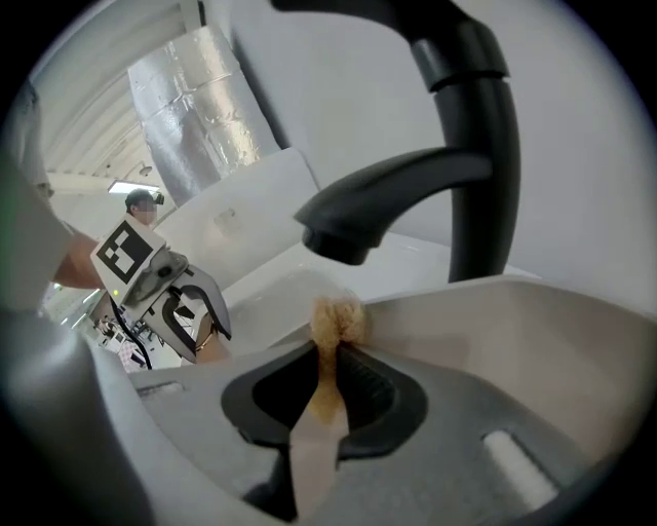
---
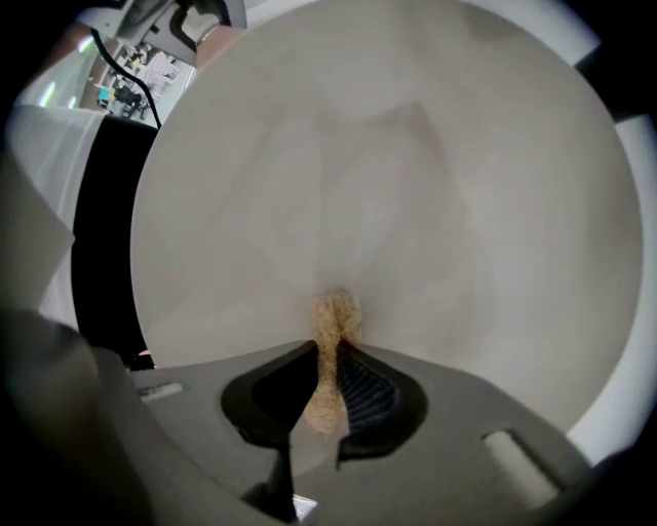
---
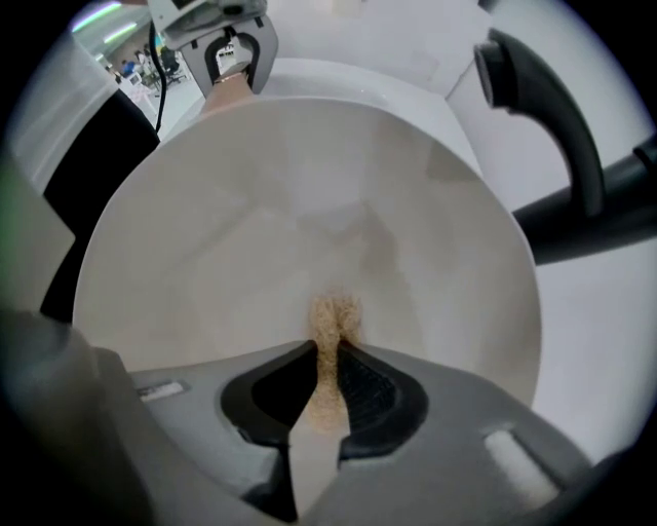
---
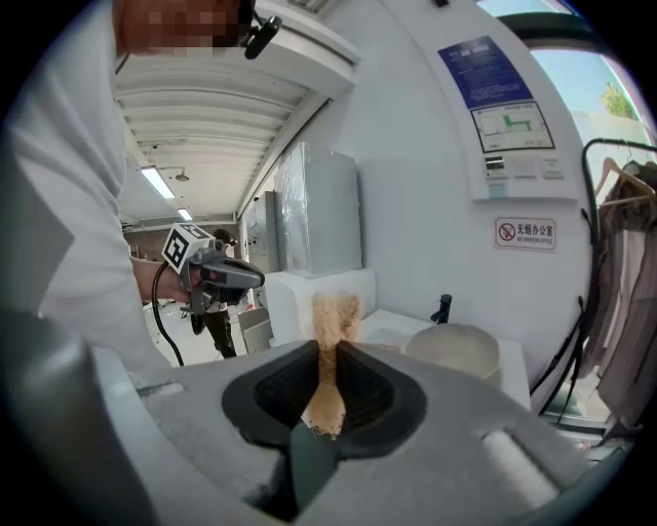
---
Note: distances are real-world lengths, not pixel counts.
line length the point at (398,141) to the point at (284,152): 163.4 centimeters
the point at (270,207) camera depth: 99.5 centimeters
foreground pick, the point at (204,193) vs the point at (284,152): the point at (284,152)
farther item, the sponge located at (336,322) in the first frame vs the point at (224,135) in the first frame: the point at (224,135) in the first frame
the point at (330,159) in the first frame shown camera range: 29.0 centimeters
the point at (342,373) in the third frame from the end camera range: 9.6 centimeters
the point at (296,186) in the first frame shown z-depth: 38.0 centimeters
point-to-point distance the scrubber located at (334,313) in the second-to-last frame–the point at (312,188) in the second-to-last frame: 9.9 centimeters
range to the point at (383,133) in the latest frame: 70.6 centimeters
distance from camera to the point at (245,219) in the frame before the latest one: 11.9 centimeters
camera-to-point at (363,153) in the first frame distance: 21.3 centimeters
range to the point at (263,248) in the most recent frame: 107.6 centimeters
